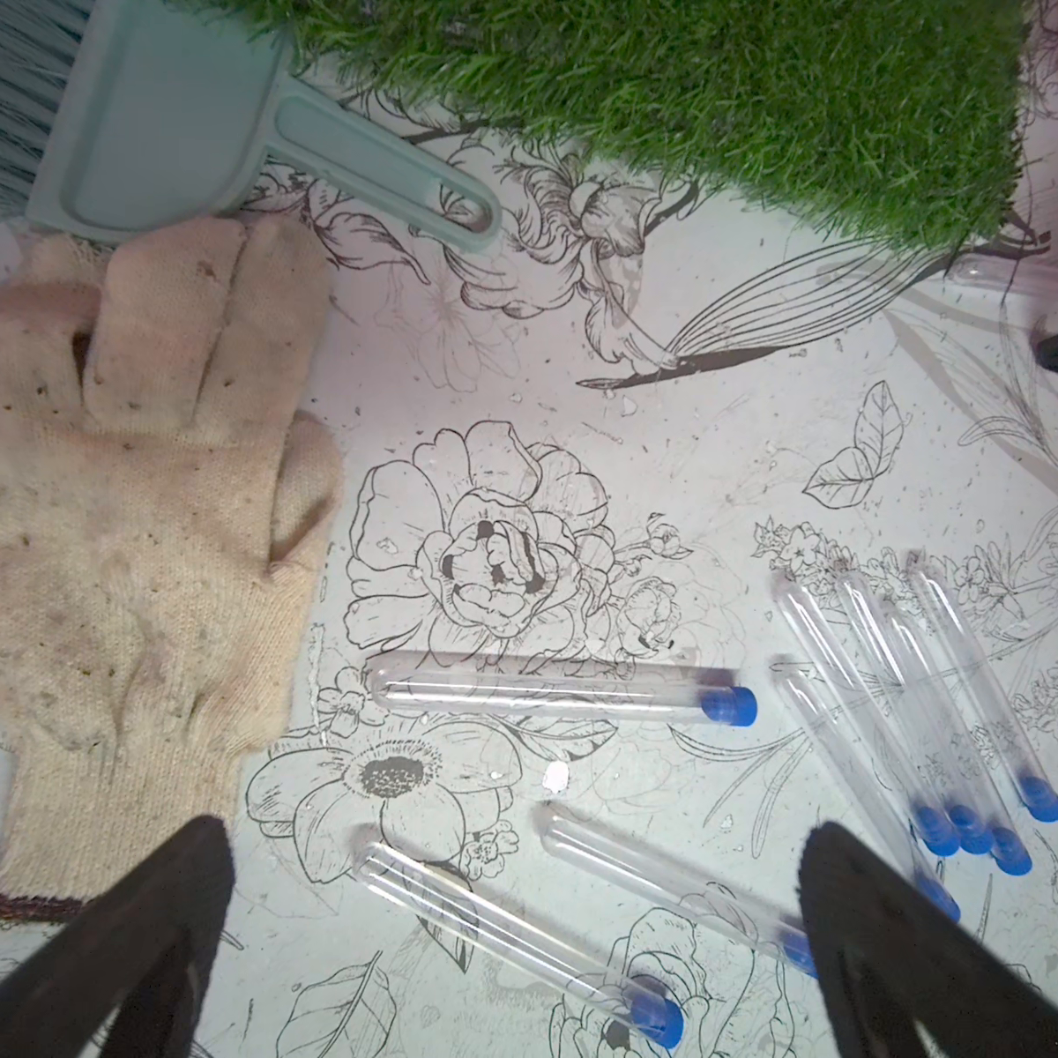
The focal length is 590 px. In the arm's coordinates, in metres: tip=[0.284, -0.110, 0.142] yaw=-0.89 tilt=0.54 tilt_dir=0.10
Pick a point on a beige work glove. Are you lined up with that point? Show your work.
Beige work glove: at (128, 482)
Where the gripper would land: (409, 652)
Offset right in the picture ≈ -0.086 m
Offset up in the picture ≈ 0.058 m
Picture right, in the arm's axes = (cos(yaw), sin(yaw)) = (cos(-0.89), sin(-0.89)) = (0.629, -0.777)
Picture up, in the arm's axes = (-sin(yaw), cos(yaw)) = (0.777, 0.629)
Move = offset right * picture right + offset up * picture up = -0.086 * (0.629, -0.777) + 0.058 * (0.777, 0.629) = (-0.009, 0.103) m
Target = tip + move = (0.284, -0.110) + (-0.009, 0.103) = (0.275, -0.007) m
Distance to move = sqrt((-0.009)^2 + 0.103^2) = 0.103 m
Lined up (within 0.02 m)? 0.103 >= 0.02, so no
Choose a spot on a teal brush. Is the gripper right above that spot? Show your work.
Teal brush: at (110, 115)
Where the gripper would land: (409, 652)
Offset right in the picture ≈ -0.089 m
Offset up in the picture ≈ 0.161 m
Picture right, in the arm's axes = (cos(yaw), sin(yaw)) = (cos(-0.89), sin(-0.89)) = (0.629, -0.777)
Picture up, in the arm's axes = (-sin(yaw), cos(yaw)) = (0.777, 0.629)
Move = offset right * picture right + offset up * picture up = -0.089 * (0.629, -0.777) + 0.161 * (0.777, 0.629) = (0.069, 0.170) m
Target = tip + move = (0.284, -0.110) + (0.069, 0.170) = (0.353, 0.060) m
Distance to move = sqrt(0.069^2 + 0.170^2) = 0.183 m
Lined up (within 0.02 m)? 0.183 >= 0.02, so no
